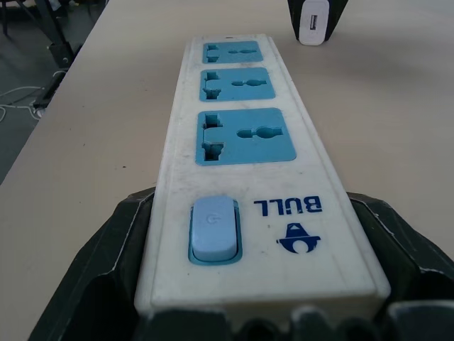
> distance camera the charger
The z-distance from the camera to the charger is 0.231 metres.
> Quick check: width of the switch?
Width-wise, the switch comes in at 0.010 metres.
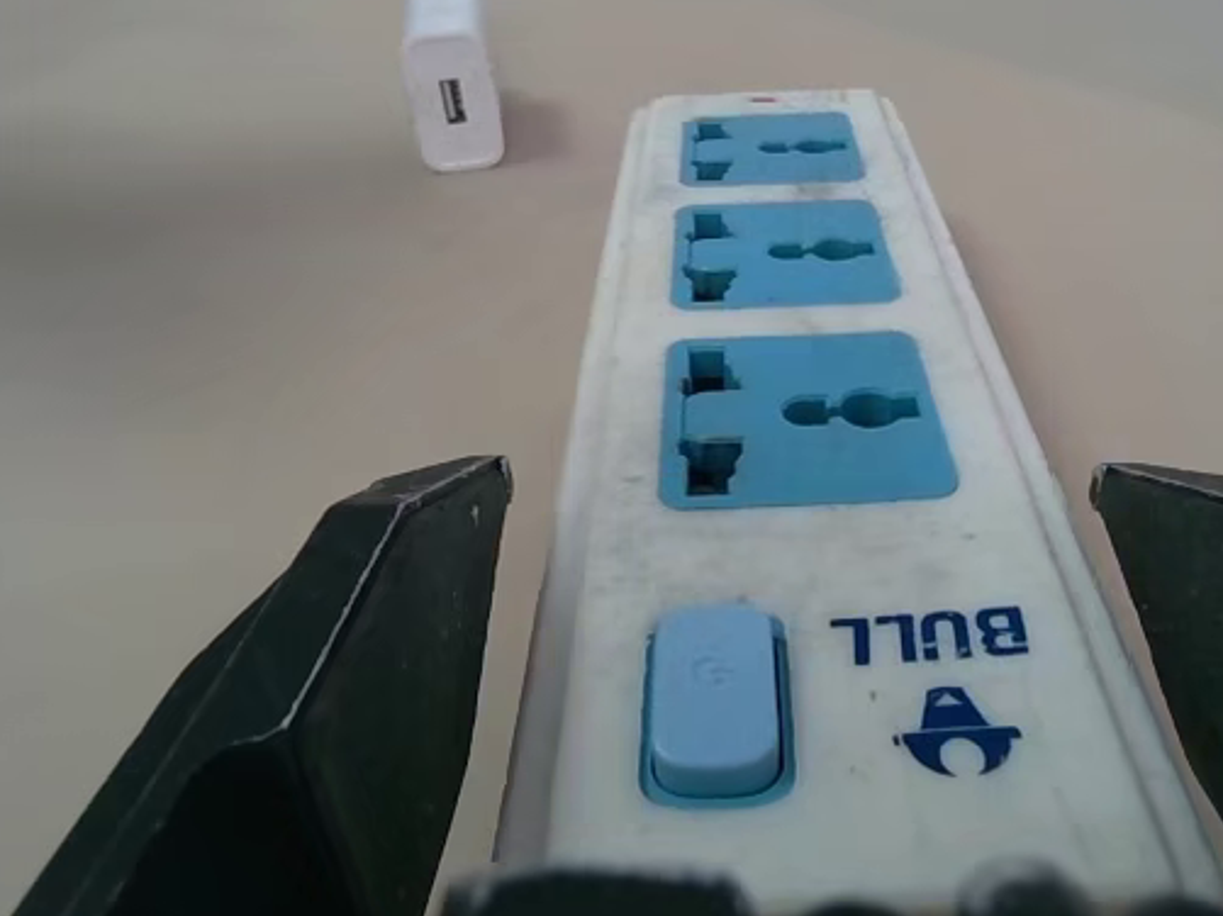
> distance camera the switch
The z-distance from the camera to the switch is 0.079 metres.
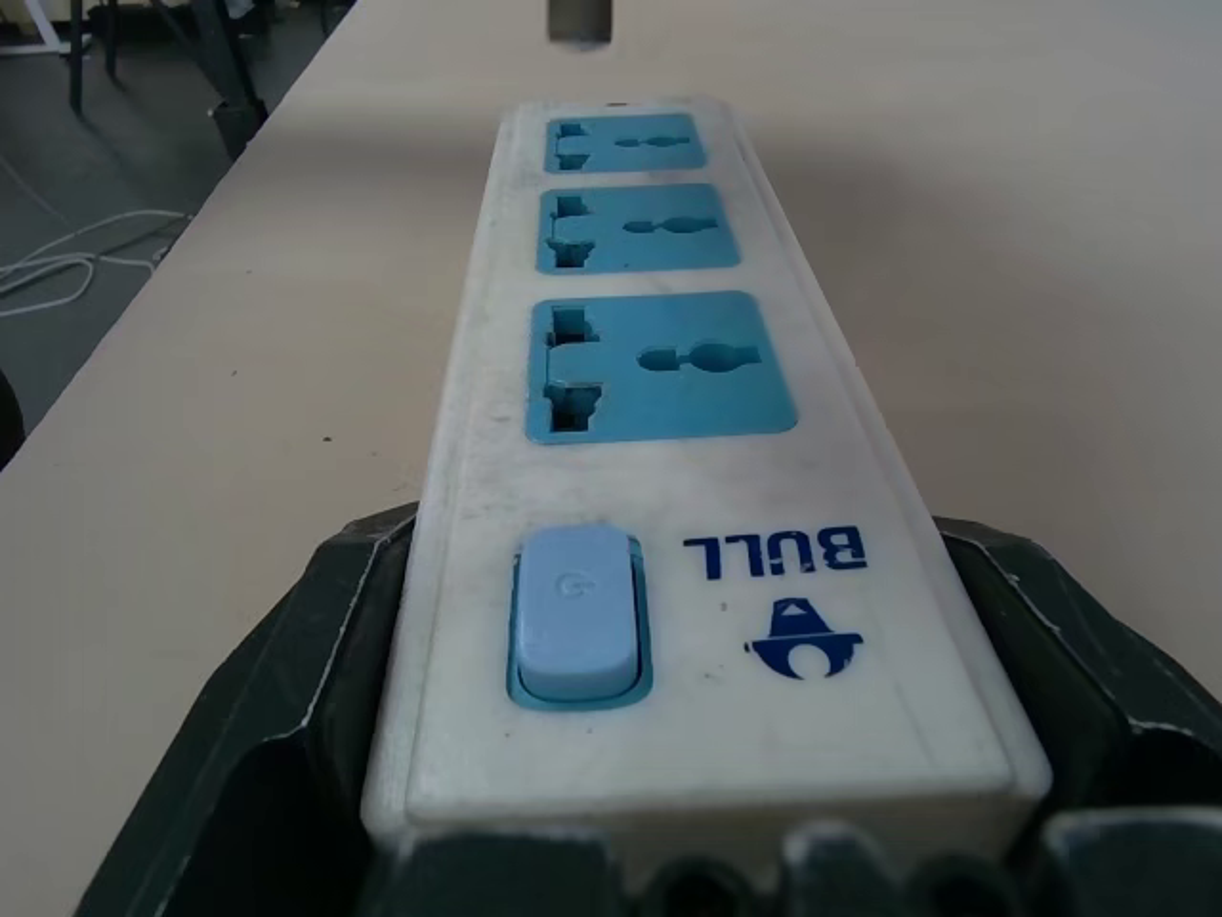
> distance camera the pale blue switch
The z-distance from the camera to the pale blue switch is 0.067 metres.
